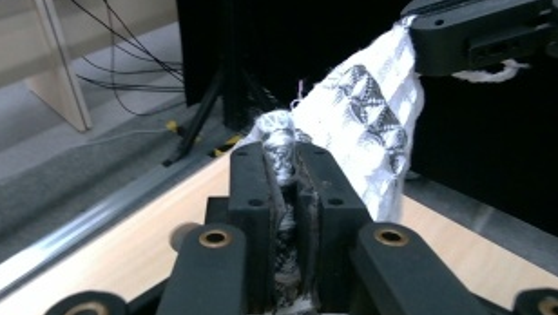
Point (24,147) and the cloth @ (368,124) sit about 181 centimeters from each other.
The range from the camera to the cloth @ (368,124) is 13 centimeters.
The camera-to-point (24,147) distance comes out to 156 centimeters.
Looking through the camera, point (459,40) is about 14 centimeters away.
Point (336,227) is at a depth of 8 centimeters.
